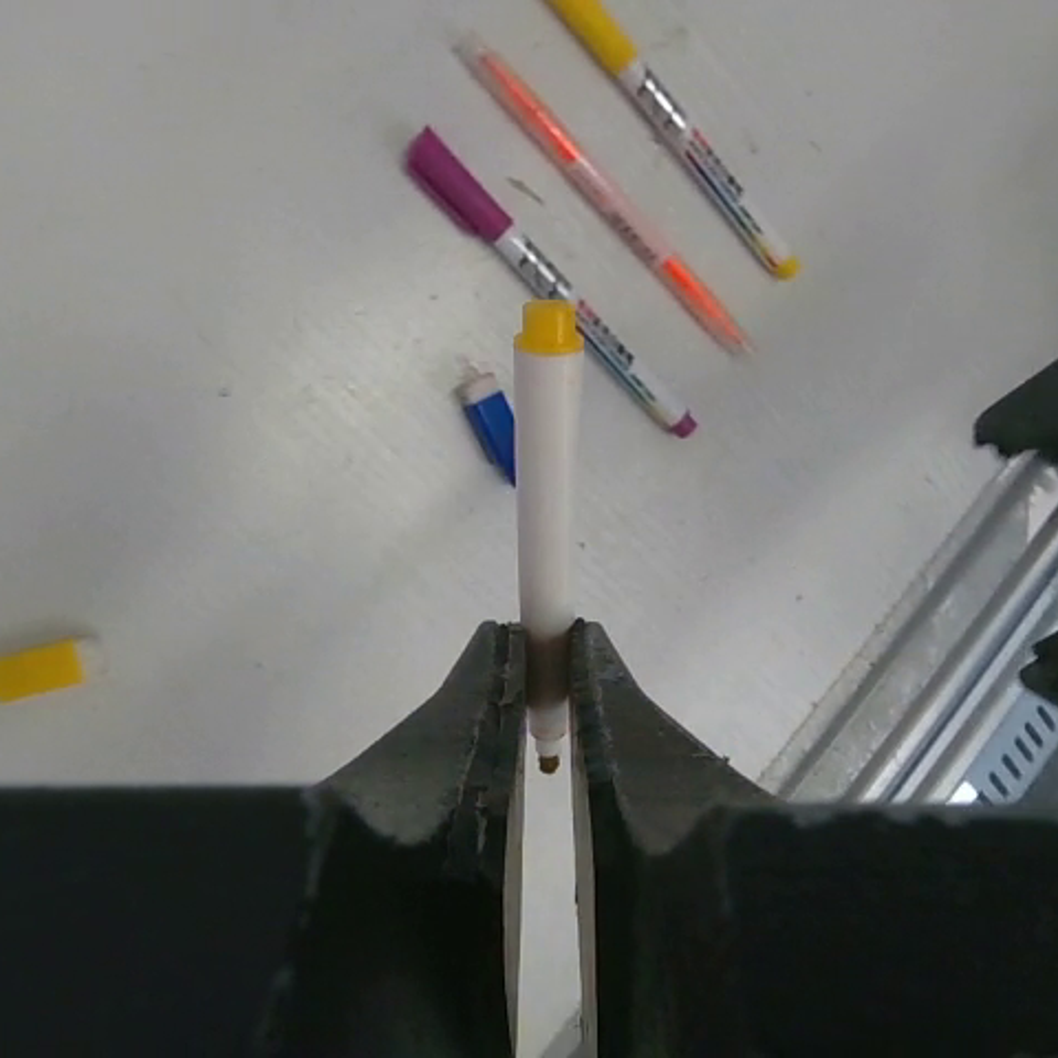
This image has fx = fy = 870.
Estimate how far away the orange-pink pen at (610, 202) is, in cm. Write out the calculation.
True size ≈ 15.0 cm
Edge pixels: (463, 38), (743, 350)
Size in the image = √((743 − 463)² + (350 − 38)²) = 419 px
Distance from the camera = focal length × true size / size in the image = 870 × 15.0 / 419 = 31.1 cm
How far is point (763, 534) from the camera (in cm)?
35.0
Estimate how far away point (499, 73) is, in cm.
29.3
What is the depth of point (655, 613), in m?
0.335
